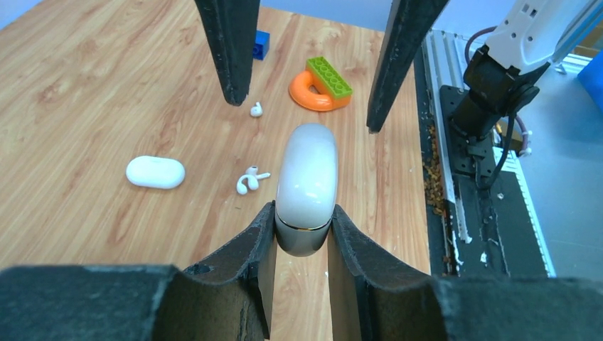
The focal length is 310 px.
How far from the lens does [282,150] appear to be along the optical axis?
0.438 metres

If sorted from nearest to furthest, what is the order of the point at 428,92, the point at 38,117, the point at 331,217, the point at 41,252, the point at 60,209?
1. the point at 331,217
2. the point at 41,252
3. the point at 60,209
4. the point at 38,117
5. the point at 428,92

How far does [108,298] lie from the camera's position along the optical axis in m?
0.032

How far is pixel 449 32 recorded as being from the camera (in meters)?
0.702

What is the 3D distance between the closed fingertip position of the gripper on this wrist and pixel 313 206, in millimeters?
42

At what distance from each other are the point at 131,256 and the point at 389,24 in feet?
1.119

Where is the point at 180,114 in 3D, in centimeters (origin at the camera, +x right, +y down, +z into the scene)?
(-18.5, -8.7, 45.0)

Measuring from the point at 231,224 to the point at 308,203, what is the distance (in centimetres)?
27.6

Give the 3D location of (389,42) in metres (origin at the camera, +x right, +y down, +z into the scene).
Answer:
(0.026, -0.041, 0.096)

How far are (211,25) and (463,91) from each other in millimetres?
564

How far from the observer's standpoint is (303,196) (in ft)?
0.355

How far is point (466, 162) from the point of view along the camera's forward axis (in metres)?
0.463

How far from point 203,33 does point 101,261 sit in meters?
0.432

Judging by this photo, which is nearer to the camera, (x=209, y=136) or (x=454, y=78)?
(x=209, y=136)

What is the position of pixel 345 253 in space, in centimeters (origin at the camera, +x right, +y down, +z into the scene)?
(1.1, 2.4, 9.1)

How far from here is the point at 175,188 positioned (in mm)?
381

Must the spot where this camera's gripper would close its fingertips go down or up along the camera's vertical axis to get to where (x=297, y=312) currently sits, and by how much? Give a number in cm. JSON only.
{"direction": "down", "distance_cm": 12.7}

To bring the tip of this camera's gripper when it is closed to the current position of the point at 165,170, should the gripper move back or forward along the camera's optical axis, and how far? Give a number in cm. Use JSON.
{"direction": "forward", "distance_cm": 21.7}

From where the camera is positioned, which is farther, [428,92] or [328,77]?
[428,92]

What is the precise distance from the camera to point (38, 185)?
1.173 ft

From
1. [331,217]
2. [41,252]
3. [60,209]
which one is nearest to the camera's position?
[331,217]

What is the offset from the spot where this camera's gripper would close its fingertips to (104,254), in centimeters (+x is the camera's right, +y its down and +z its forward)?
(-21.4, 6.9, 17.5)

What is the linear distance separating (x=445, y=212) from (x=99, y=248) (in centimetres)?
42.8

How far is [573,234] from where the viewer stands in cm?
42.1

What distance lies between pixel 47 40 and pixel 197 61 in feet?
0.794

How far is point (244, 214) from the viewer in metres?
0.374
